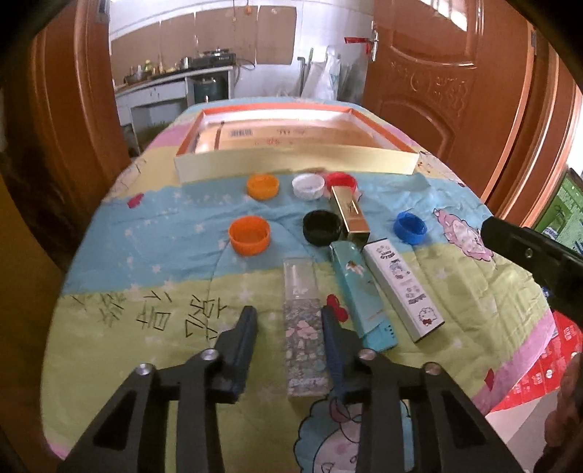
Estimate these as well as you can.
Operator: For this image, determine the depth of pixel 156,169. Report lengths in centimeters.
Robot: about 23.5 centimeters
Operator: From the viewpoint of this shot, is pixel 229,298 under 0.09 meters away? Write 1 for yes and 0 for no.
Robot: 0
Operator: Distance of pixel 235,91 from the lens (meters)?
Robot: about 1.586 meters
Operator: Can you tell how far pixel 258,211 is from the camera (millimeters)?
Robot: about 188 millimeters
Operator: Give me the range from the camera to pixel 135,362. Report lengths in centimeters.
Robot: about 9.7 centimeters
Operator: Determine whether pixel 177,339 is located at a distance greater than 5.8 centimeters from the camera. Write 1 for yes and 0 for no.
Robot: 1
